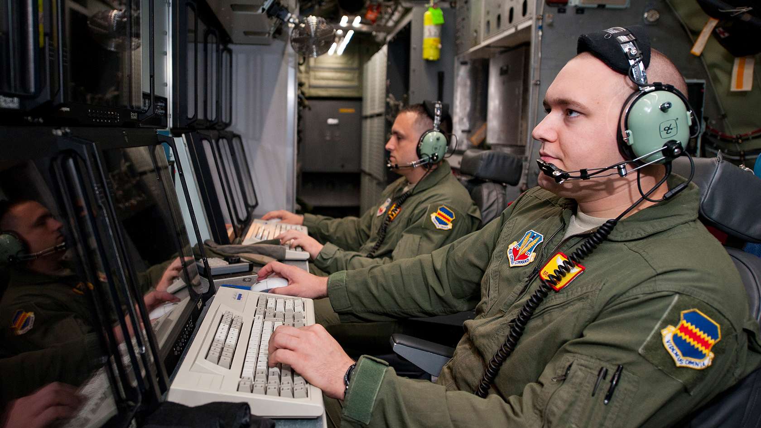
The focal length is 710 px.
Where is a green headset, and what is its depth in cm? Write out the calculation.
Position in the image: (640, 117)
Endpoints: (644, 36), (647, 199)
Span in the image = √((647 − 644)² + (199 − 36)²) = 163 px
True span ≈ 21.9 cm
Depth = focal length × true span ÷ span in the image = 710 × 21.9 ÷ 163 = 95.4 cm
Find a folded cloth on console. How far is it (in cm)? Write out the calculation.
Position in the image: (246, 251)
Endpoints: (193, 248), (285, 253)
Span in the image = √((285 − 193)² + (253 − 248)²) = 92 px
True span ≈ 20.6 cm
Depth = focal length × true span ÷ span in the image = 710 × 20.6 ÷ 92 = 159.0 cm
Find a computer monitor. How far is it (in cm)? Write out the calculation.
Position in the image: (156, 234)
Endpoints: (132, 138), (170, 374)
Span in the image = √((170 − 132)² + (374 − 138)²) = 239 px
True span ≈ 34.2 cm
Depth = focal length × true span ÷ span in the image = 710 × 34.2 ÷ 239 = 101.6 cm
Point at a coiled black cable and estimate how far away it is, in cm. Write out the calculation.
Position in the image: (548, 286)
Endpoints: (477, 394), (669, 163)
Span in the image = √((669 − 477)² + (394 − 163)²) = 300 px
True span ≈ 42.0 cm
Depth = focal length × true span ÷ span in the image = 710 × 42.0 ÷ 300 = 99.4 cm
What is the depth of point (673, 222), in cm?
95.9
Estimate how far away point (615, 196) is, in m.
1.018
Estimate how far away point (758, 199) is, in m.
0.997
